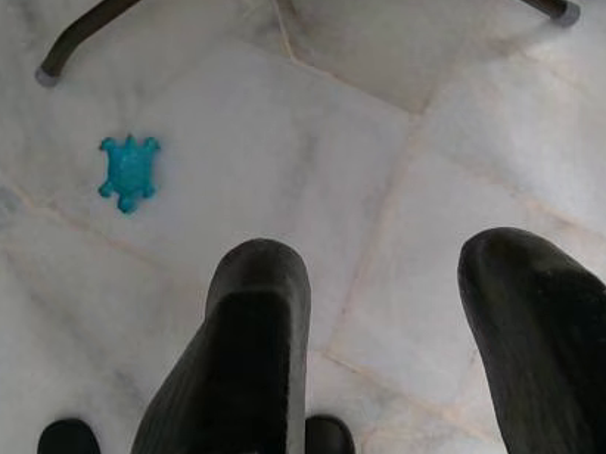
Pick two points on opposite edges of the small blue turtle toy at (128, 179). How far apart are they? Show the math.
Actual size ≈ 8.7 cm
Endpoints: (127, 213), (130, 136)
Size in the image = √((130 - 127)² + (213 - 136)²) = 77 px
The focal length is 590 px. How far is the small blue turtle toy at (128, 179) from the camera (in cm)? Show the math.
Distance from the camera = focal length × actual size / size in the image = 590 × 8.7 / 77 = 66.7 cm
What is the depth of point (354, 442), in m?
0.618
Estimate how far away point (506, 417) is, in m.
0.081
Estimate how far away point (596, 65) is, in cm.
66.1
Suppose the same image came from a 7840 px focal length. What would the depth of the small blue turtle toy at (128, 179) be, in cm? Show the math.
Distance from the camera = focal length × actual size / size in the image = 7840 × 8.7 / 77 = 885.8 cm
